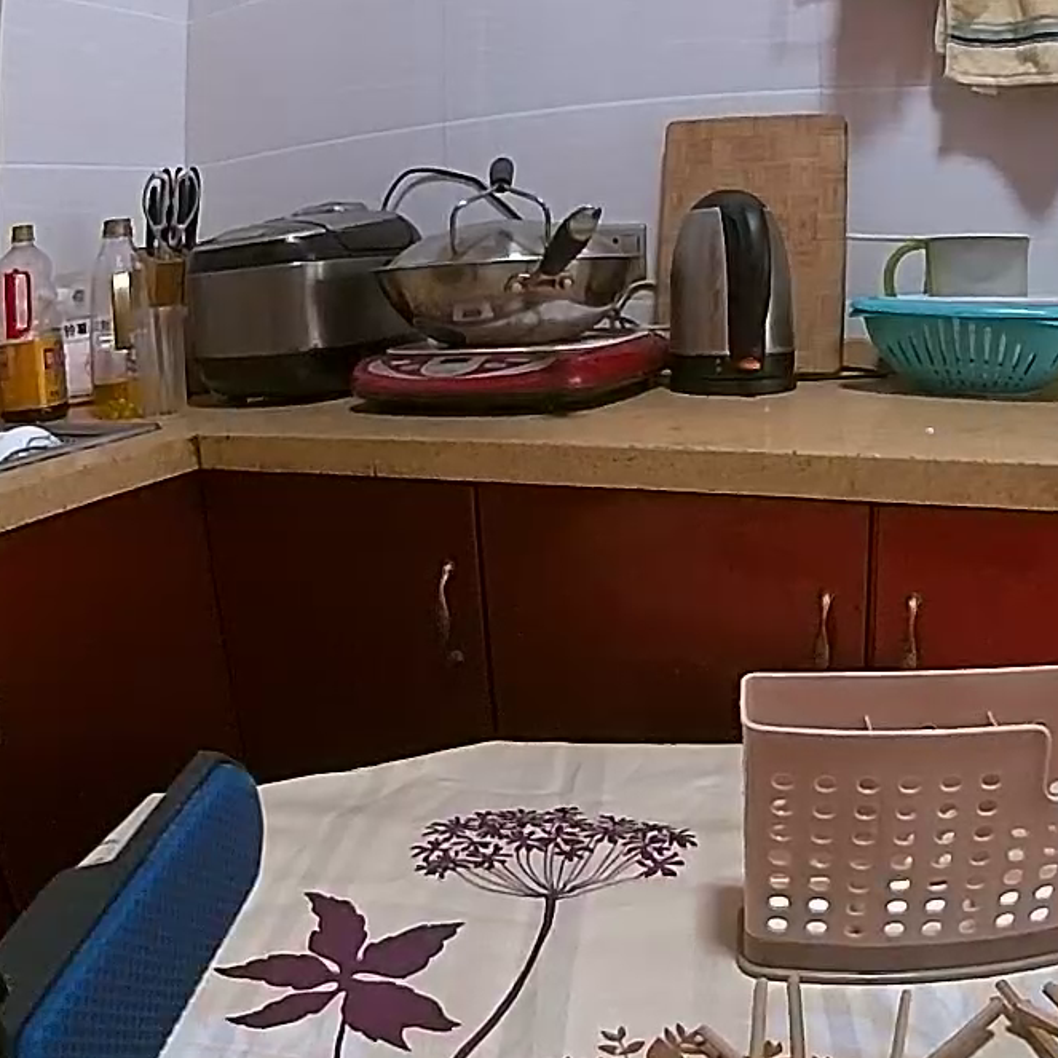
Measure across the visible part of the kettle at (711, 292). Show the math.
True span ~ 13.9 cm
Edge pixels: (669, 292), (790, 292)
Span in pixels = 790 - 669 = 121 px
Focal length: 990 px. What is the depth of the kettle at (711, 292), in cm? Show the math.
Depth = focal length * true span / span in pixels = 990 * 13.9 / 121 = 113.7 cm
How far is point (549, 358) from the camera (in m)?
1.018
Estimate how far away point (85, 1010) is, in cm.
6.5
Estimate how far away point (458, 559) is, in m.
0.920
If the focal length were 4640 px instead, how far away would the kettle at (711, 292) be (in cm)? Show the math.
Depth = focal length * true span / span in pixels = 4640 * 13.9 / 121 = 533.0 cm
